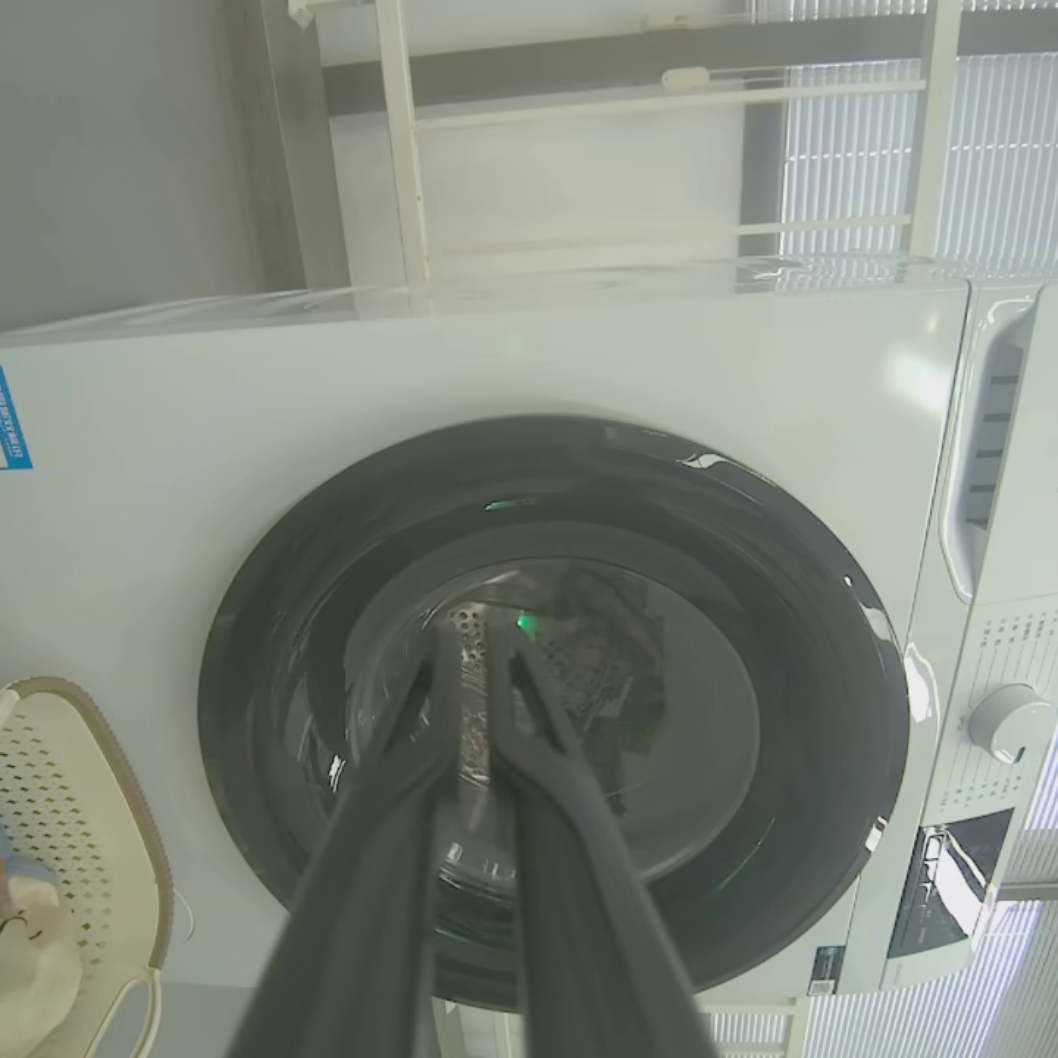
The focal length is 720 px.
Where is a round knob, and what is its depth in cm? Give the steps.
Position in the image: (1010, 725)
Edge pixels: (988, 751), (1036, 694)
Size in the image = sqrt((1036 - 988)**2 + (751 - 694)**2) = 75 px
Physical size ~ 5.0 cm
Distance = focal length * physical size / size in the image = 720 * 5.0 / 75 = 48.0 cm
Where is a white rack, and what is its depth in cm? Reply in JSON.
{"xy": [932, 138], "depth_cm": 93.1}
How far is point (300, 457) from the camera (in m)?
0.436
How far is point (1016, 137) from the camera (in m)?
1.022
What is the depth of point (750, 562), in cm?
42.1
